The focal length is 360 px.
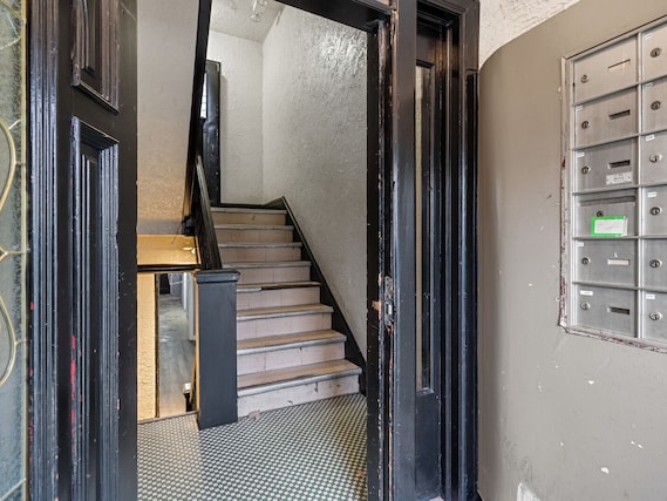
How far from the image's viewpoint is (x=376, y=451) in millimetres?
1182

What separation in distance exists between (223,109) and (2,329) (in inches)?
164

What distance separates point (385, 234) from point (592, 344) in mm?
593

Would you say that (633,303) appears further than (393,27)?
No

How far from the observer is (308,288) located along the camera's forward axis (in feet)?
9.07

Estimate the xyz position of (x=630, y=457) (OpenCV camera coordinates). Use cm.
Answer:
(67, 47, 84)

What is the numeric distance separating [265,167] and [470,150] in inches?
133

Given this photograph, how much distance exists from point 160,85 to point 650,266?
290cm

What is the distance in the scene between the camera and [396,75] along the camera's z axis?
103cm

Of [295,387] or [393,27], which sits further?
[295,387]

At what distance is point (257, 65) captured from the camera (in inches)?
169

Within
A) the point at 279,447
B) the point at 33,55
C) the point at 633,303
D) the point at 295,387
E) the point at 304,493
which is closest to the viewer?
the point at 33,55

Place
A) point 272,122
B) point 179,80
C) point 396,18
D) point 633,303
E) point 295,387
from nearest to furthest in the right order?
point 633,303
point 396,18
point 295,387
point 179,80
point 272,122

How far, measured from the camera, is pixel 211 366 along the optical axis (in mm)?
1827

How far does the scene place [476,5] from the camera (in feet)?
4.14

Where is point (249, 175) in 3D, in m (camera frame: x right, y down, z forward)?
(-1.03, -0.91, 4.34)

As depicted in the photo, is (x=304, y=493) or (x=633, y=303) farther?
(x=304, y=493)

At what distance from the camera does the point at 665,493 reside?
30.6 inches

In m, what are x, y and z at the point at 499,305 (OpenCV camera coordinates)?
(0.53, 0.18, 1.17)

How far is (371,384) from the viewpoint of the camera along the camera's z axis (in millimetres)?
1223

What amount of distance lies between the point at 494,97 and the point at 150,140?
265 centimetres

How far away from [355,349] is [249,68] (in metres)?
3.59

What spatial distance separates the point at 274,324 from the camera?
2.42 meters
